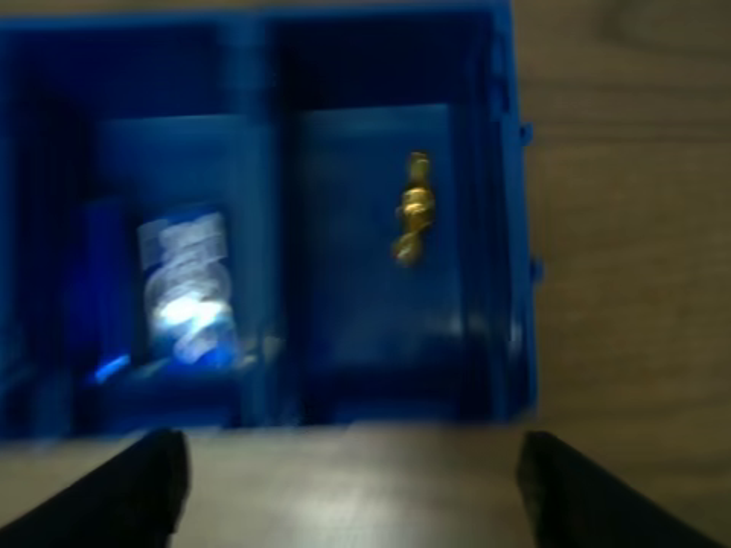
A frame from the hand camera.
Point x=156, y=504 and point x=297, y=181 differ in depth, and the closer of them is point x=156, y=504.
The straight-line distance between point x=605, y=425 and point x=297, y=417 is 15.9 centimeters.
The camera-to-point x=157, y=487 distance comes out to 8.1 centimeters.
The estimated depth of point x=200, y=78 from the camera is 21.4 centimeters.
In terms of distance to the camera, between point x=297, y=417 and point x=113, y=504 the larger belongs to point x=297, y=417.
